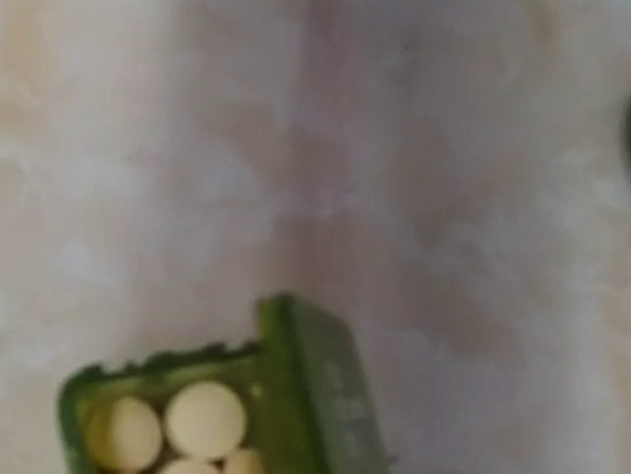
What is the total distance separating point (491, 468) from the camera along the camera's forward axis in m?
0.16

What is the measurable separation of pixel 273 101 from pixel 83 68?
0.123 ft

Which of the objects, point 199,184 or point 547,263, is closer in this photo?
point 199,184

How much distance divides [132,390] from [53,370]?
0.02 meters

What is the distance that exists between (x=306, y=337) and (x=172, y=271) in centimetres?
5.6

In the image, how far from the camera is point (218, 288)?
0.472ft

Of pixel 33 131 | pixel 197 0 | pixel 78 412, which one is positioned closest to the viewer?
pixel 78 412

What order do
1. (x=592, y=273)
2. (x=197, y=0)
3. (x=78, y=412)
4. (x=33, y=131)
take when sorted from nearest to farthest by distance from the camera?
1. (x=78, y=412)
2. (x=33, y=131)
3. (x=197, y=0)
4. (x=592, y=273)

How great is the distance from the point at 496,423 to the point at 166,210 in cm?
7.6

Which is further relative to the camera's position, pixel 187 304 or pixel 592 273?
pixel 592 273

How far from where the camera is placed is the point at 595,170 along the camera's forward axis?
0.664 ft

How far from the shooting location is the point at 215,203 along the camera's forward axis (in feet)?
0.49

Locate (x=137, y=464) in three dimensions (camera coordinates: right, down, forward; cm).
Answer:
(-2.6, 3.4, 12.2)

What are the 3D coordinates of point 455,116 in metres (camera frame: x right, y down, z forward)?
(0.031, -0.027, 0.186)

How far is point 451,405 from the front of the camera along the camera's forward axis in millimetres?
158

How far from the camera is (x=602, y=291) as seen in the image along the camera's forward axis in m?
0.19

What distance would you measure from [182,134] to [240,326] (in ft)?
0.12

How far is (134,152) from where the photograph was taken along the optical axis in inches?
5.73

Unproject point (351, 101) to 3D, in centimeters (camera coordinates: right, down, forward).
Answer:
(0.7, -2.8, 17.3)

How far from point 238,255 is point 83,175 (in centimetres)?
3.0

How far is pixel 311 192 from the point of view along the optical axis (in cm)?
16.0

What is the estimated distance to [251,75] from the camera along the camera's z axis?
16.3cm

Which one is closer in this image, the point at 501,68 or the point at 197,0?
the point at 197,0
